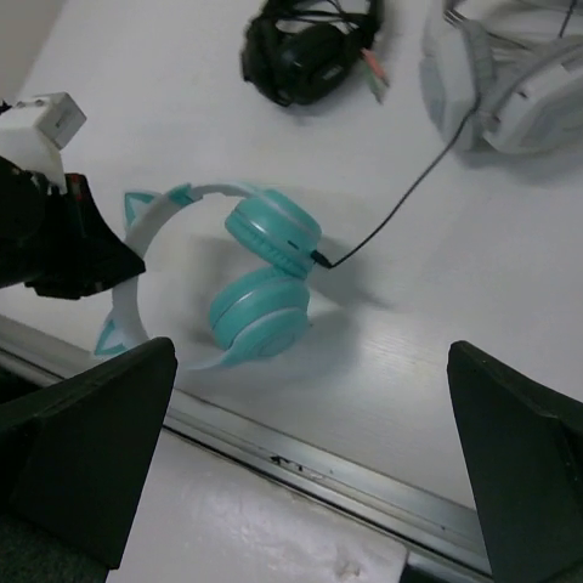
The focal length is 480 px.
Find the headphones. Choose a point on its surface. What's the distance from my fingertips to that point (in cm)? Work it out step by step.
Where the fingertips would meet: pixel (308, 349), depth ≈ 14.9 cm
Headphones: pixel (294, 67), depth ≈ 49.3 cm
Forward = object depth − fingertip depth = 49.3 − 14.9 = 34.4 cm
Right of the fingertips ≈ -2.9 cm
Down from the fingertips ≈ -24.8 cm
Distance = √(forward² + right² + down²) = √(34.4² + (-2.9)² + (-24.8)²) = 42.5 cm
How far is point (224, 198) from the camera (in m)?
0.56
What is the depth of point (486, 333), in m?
0.41
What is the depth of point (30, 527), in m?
0.08
